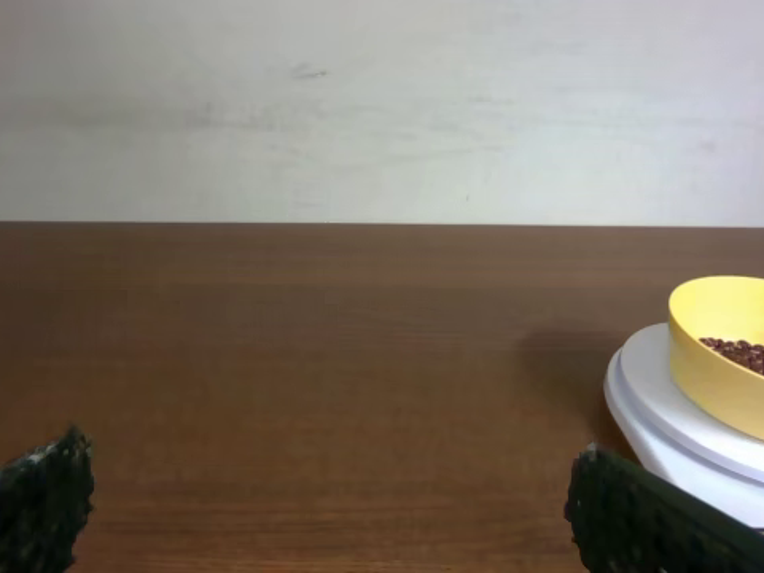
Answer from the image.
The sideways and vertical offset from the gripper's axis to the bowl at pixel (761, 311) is 27.5 cm right and 8.8 cm down.
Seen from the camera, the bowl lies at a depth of 33.3 cm.
